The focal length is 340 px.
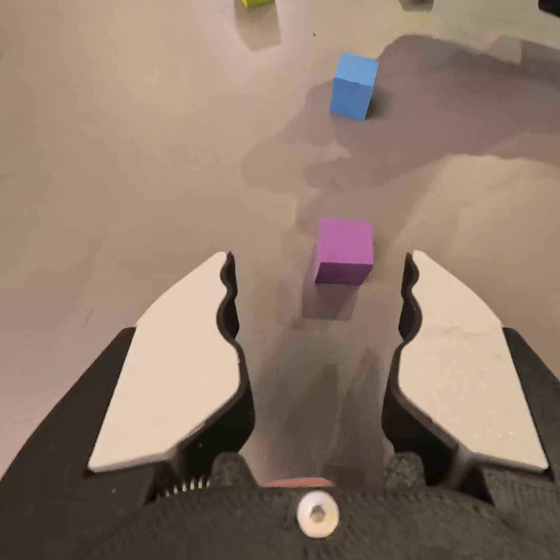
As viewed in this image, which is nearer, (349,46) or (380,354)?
(380,354)

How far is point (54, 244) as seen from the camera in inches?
7.31

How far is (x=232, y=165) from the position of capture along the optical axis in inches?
8.08

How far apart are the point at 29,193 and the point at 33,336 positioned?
8.1cm

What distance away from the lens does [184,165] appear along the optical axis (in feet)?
0.675

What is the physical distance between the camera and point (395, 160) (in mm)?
207

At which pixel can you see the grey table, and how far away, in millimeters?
[94,162], 206 millimeters

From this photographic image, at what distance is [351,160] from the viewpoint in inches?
8.15

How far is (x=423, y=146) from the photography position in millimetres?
212

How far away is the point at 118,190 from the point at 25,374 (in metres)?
0.101

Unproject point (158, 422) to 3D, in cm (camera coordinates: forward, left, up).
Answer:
(6.9, 2.3, -2.8)

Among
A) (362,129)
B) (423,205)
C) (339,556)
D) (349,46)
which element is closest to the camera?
(339,556)

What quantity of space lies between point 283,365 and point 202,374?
86mm

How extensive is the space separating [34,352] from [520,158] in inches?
11.67

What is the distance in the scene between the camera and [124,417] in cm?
7.1

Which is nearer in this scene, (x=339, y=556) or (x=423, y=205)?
(x=339, y=556)

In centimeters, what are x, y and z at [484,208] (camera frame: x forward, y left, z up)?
(19.2, -12.7, 4.5)

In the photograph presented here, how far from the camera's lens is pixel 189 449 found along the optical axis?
65 mm
